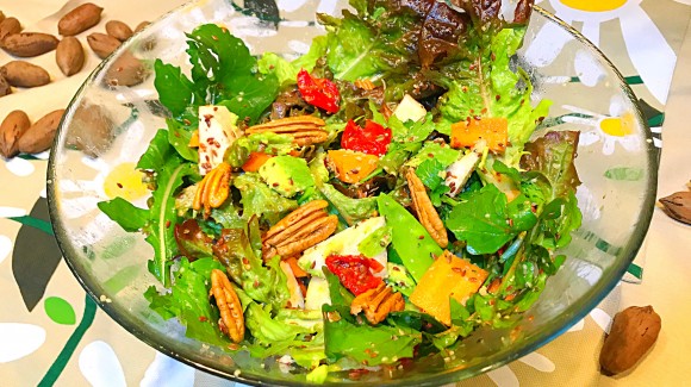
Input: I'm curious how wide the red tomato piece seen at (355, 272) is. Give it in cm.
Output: 1.3 centimetres
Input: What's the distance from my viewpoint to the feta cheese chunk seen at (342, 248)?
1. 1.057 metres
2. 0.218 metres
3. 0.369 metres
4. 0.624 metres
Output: 3.
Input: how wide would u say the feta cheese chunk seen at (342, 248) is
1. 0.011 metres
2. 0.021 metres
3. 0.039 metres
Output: 2.
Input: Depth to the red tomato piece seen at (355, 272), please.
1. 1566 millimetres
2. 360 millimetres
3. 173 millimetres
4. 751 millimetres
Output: 2.
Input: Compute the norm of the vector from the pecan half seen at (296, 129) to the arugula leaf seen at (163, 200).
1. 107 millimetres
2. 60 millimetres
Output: 2.
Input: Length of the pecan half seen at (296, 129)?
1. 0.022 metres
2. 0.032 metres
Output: 2.
